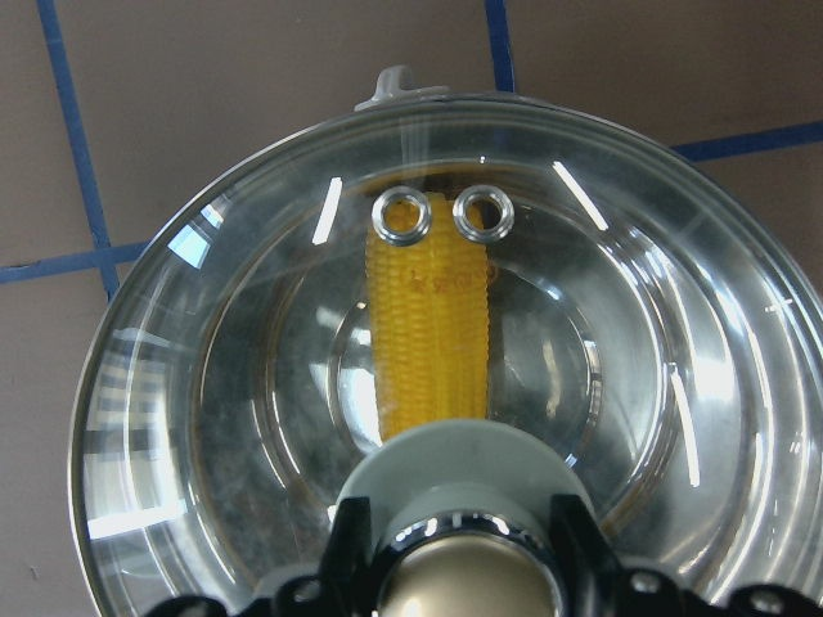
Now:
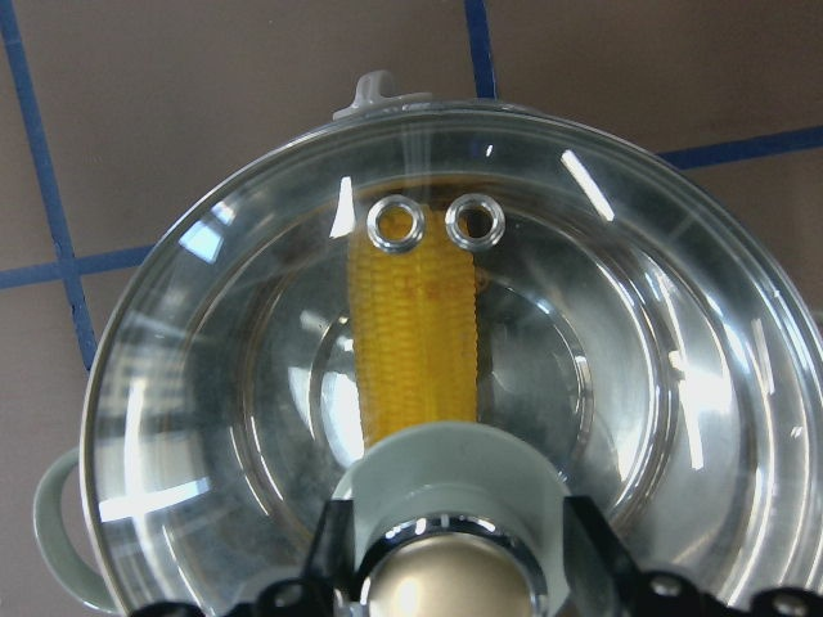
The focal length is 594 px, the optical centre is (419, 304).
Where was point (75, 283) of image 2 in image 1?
[110, 271]
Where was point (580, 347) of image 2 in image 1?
[590, 334]
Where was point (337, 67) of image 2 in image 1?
[359, 63]
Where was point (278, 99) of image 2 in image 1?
[302, 94]
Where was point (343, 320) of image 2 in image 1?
[361, 306]
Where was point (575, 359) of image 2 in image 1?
[585, 345]
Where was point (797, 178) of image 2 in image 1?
[814, 170]
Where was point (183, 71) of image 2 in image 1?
[212, 68]
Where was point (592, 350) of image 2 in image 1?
[601, 338]
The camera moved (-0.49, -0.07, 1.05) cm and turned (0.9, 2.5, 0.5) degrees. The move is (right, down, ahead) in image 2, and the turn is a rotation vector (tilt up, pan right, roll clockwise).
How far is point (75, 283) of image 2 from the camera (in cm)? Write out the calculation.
In image 1: (110, 271)
Lens distortion: small
With the camera's turn undone = (110, 271) rotated by (-0.9, -2.5, -0.5) degrees = (76, 283)
Disparity in x = 76 - 75 = 1 px, too small to triangulate
Depth by eye ≈ 32.7 cm
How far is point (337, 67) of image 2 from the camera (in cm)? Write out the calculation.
In image 1: (359, 63)
Lens distortion: small
With the camera's turn undone = (359, 63) rotated by (-0.9, -2.5, -0.5) degrees = (331, 73)
Disparity in x = 331 - 337 = -6 px, too small to triangulate
Depth by eye ≈ 29.9 cm
